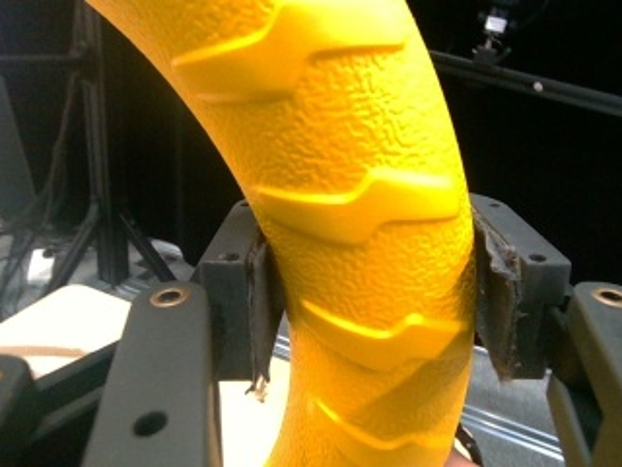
**Question:** Could you estimate how far the surface at (512,154) is from the camera?
**Answer:** 40.9 inches

**Question:** How much distance separates the camera from the surface at (467,80)?
**Answer:** 38.5 inches

**Question:** what is distance of the surface at (560,181) to the camera
**Answer:** 40.6 inches

**Question:** So how far away from us is the surface at (20,98) in this picture?
**Answer:** 57.9 inches

**Question:** Which is closer to where the photo was taken from, the surface at (113,234) or the surface at (84,325)?
**Answer:** the surface at (84,325)

